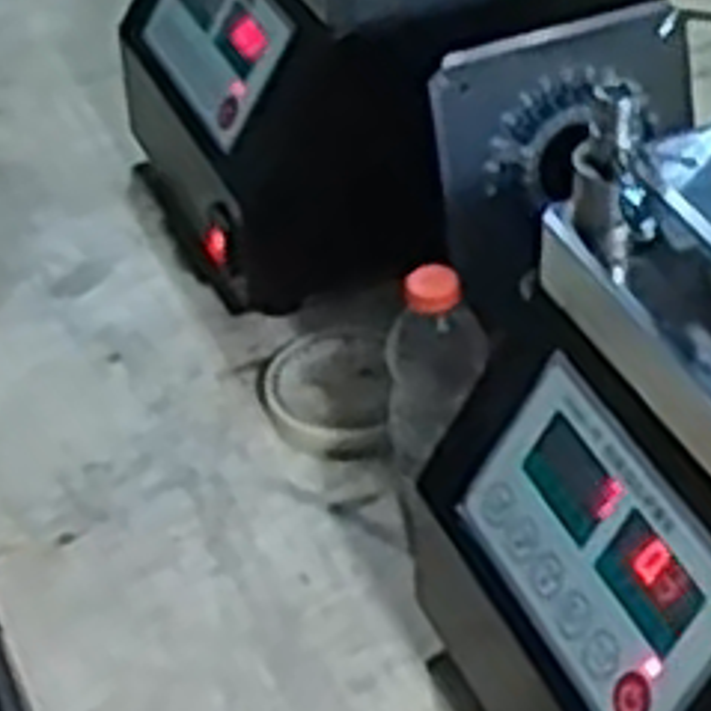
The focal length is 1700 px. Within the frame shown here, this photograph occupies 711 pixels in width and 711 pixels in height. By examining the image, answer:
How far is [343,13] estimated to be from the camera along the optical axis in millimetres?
918

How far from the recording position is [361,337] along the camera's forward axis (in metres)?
1.015

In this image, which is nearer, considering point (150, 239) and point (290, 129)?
point (290, 129)

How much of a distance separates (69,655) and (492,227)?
0.345 meters

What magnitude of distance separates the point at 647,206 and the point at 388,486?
325 mm

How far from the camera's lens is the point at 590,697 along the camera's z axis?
68.3cm

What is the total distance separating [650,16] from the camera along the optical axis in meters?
0.997

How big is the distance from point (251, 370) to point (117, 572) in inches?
6.18

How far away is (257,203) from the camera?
1.009 m

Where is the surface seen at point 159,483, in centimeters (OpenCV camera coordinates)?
(-10.6, 6.9, 95.9)

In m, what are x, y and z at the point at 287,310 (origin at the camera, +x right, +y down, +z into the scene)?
(-0.041, -0.028, 1.052)

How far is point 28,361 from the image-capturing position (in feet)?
3.365

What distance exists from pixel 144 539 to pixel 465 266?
0.836 ft

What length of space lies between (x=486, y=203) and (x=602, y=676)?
0.397 m

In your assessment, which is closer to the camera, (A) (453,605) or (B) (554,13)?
(A) (453,605)

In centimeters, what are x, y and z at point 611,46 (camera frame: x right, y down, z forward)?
(15.2, -18.4, 99.6)

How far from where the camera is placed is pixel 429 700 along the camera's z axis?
82.8 centimetres

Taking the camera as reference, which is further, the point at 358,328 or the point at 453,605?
the point at 358,328

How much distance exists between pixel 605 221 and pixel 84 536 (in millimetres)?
370

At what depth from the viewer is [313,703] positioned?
827mm

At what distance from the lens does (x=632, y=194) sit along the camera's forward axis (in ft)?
2.153

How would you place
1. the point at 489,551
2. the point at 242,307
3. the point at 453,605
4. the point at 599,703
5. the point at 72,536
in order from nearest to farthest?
the point at 599,703 → the point at 489,551 → the point at 453,605 → the point at 72,536 → the point at 242,307

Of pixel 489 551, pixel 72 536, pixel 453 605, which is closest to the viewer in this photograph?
pixel 489 551
